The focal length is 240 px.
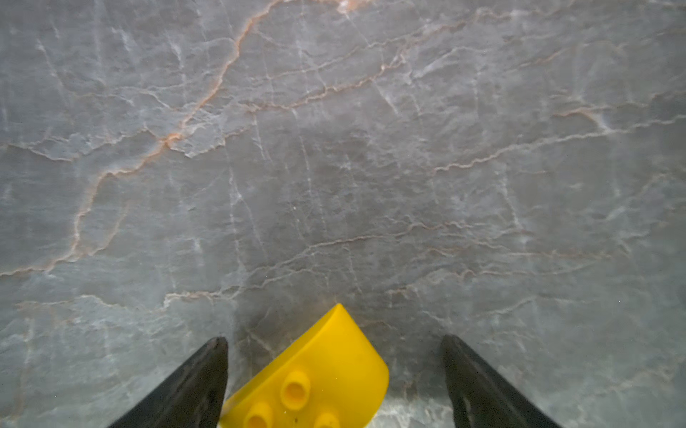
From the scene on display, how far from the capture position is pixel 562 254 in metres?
0.10

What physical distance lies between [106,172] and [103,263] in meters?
0.04

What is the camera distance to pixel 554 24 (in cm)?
10.0

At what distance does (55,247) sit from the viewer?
0.11 meters

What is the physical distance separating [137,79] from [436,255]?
0.15 meters

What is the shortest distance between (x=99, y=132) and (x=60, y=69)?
0.119 feet

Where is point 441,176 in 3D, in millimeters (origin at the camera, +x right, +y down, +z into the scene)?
(44, -15, 100)

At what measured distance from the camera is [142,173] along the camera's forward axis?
0.356ft

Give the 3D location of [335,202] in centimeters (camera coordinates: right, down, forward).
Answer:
(0.0, -0.4, 10.2)

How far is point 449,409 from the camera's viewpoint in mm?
95

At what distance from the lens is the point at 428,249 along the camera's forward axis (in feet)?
0.32

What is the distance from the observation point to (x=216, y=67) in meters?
0.11

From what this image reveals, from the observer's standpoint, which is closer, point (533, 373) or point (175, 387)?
point (175, 387)

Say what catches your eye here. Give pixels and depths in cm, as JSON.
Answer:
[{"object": "yellow rounded lego brick", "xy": [316, 378], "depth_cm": 8.3}]

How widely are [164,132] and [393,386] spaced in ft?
0.47

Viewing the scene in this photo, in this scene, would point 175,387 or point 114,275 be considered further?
point 114,275

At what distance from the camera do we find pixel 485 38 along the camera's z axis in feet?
0.33
